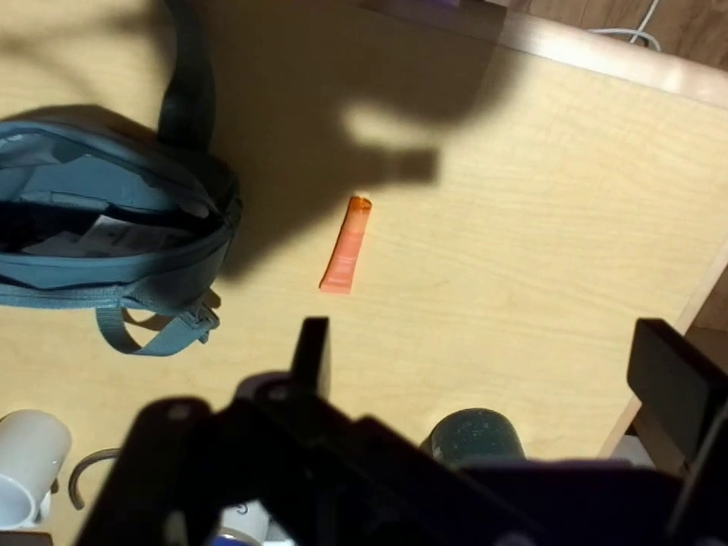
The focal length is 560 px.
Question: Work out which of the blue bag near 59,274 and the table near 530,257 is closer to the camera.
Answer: the blue bag

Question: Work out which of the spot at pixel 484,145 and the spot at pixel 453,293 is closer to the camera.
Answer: the spot at pixel 484,145

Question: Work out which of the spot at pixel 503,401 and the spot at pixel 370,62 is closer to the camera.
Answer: the spot at pixel 370,62

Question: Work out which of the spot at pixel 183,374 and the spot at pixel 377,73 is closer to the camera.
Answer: the spot at pixel 377,73

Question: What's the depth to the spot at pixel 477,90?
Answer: 0.433 m

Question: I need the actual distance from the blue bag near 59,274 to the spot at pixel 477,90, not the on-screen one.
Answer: 0.323 m

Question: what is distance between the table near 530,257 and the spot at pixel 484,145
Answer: 0.116 m

